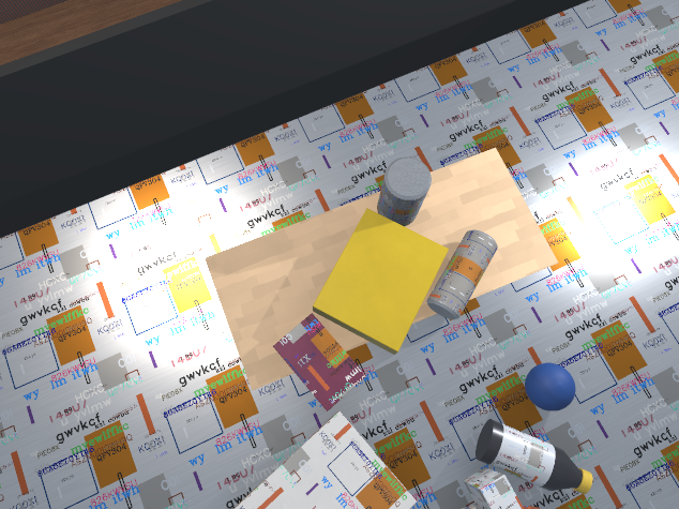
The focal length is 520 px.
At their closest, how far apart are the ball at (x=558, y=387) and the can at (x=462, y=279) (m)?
0.12
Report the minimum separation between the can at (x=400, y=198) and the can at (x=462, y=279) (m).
0.08
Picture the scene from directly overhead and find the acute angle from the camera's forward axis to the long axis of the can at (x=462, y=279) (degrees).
27
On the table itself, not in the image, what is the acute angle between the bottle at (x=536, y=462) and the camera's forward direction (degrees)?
72
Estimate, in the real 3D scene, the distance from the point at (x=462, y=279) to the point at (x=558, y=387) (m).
0.19
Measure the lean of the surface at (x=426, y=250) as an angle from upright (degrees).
90
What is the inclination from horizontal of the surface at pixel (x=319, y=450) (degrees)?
0
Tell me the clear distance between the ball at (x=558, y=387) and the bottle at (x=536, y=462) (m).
0.04
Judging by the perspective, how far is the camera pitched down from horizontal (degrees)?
73
